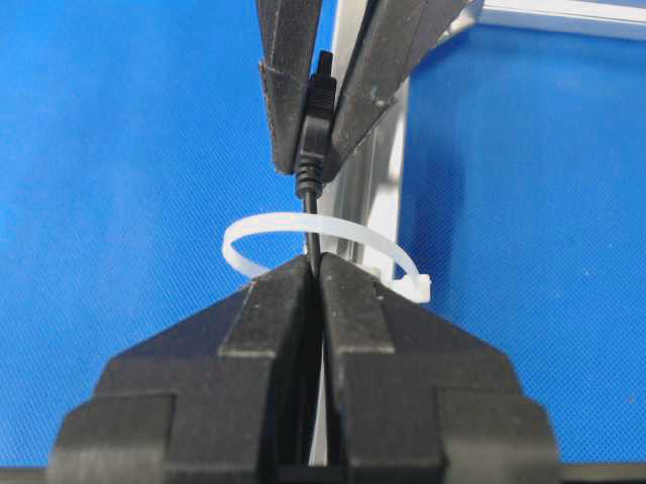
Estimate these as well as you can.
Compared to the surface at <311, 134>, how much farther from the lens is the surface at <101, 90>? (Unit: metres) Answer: Depth difference is 0.118 metres.
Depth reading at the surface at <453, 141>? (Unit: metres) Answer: Close to 0.261 metres.
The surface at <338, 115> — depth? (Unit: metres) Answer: Maybe 0.149 metres.
